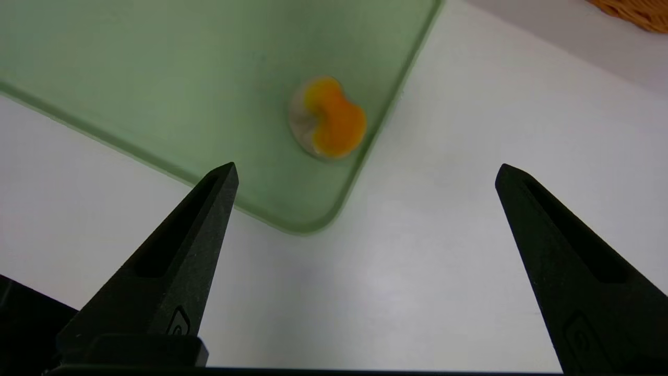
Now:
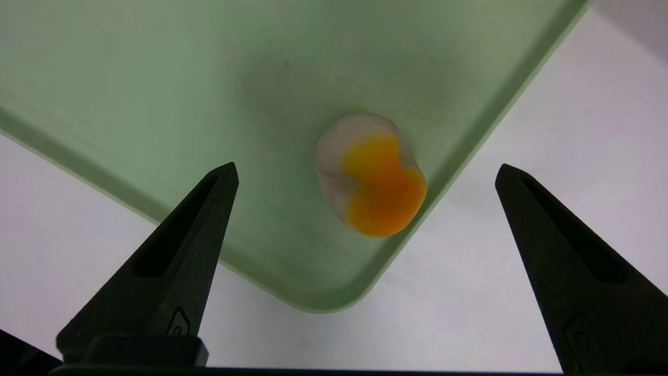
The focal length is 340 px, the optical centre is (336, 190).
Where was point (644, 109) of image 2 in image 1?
[511, 57]
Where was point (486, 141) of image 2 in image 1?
[408, 92]
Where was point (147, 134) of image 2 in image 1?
[169, 117]
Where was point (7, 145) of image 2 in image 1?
[67, 140]
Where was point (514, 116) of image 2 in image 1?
[424, 72]
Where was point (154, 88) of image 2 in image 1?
[172, 84]
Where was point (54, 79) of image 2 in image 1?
[103, 87]
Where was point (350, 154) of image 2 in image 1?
[307, 93]
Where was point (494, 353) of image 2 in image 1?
[453, 261]
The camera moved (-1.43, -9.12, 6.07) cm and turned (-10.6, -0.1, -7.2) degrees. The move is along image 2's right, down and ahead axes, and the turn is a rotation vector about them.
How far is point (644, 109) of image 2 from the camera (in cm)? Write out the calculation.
Match in image 1: (511, 57)
Lens distortion: small
Corrected for the turn = (511, 57) rotated by (10.6, 0.1, 7.2) degrees = (549, 4)
Parallax in y = 4 - 109 = -105 px
Pixels from centre = 4 - 190 = -186 px
Depth = (focal length * move down - pixels from centre * move ahead) / parallax = (340 * (-9.12) - (-186) * 6.07) / (-105) = (-3100.8 - (-1129.02)) / (-105) = -1971.78 / (-105) = 18.8 cm
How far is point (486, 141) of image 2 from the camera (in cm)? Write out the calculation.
Match in image 1: (408, 92)
Lens distortion: small
Corrected for the turn = (408, 92) rotated by (10.6, 0.1, 7.2) degrees = (431, 30)
Parallax in y = 30 - 141 = -111 px
Pixels from centre = 30 - 190 = -160 px
Depth = (focal length * move down - pixels from centre * move ahead) / parallax = (340 * (-9.12) - (-160) * 6.07) / (-111) = (-3100.8 - (-971.2)) / (-111) = -2129.6 / (-111) = 19.2 cm
